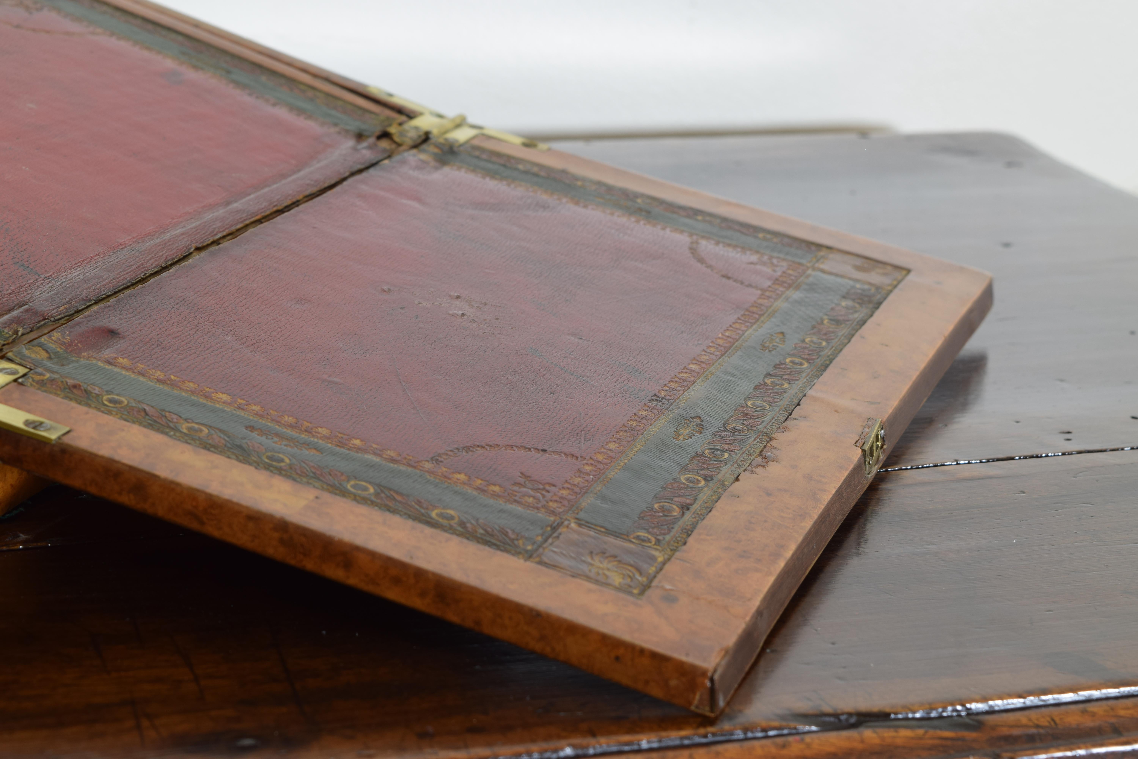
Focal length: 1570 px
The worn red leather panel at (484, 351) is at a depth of 16 inches.
